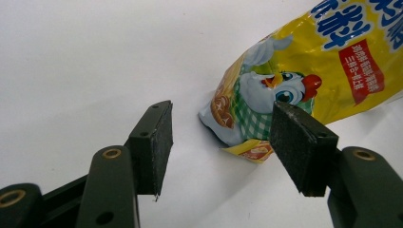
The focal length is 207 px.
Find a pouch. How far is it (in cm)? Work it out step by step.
Location: (303, 61)
Edge pixels: (282, 26), (335, 121)
Size in pixels = √((335 − 282)² + (121 − 26)²) = 109 px
Actual size ≈ 7.0 cm
Distance = focal length × actual size / size in pixels = 207 × 7.0 / 109 = 13.3 cm
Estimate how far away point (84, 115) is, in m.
0.153
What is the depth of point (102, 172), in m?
0.061
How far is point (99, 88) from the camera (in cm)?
16.7
